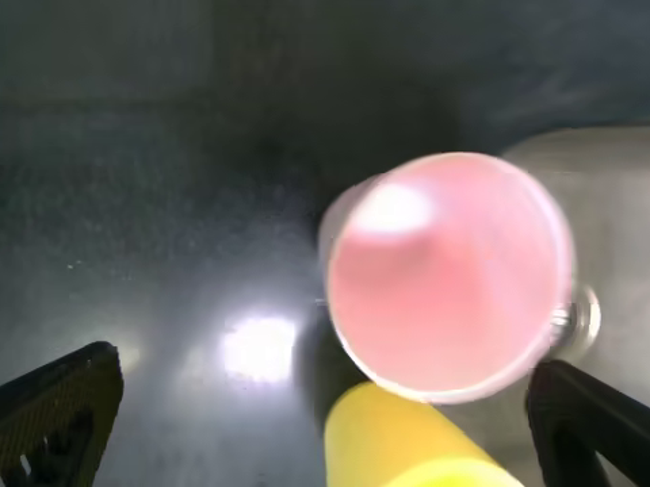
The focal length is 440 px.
Operator: Give me the range from the camera to the point at <321, 61>. Roughly is fine.
Robot: That's 199 millimetres.
Operator: What's the camera's distance to the point at <263, 410>? Roughly is fine.
Robot: It's roughly 214 millimetres from the lens.
Operator: What's the distance to the point at <462, 460> from the camera position? Roughly is fine.
Robot: The point at <462, 460> sits about 157 millimetres away.
Operator: Please tell me the depth of the point at <554, 92> as seen from the camera. Roughly is fine.
Robot: It's roughly 227 millimetres from the lens.
Operator: How far away does the point at <41, 171> sit from the point where this was shot? Roughly is fine.
Robot: The camera is 179 millimetres from the point at <41, 171>.
Operator: Can you tell if the point at <639, 215> is more than 100 millimetres away from the camera?
Robot: Yes.
Operator: If you stretched a string from the point at <554, 92> straight to the point at <639, 215>, how long would it be? Roughly is fine.
Robot: I'd say 85 millimetres.
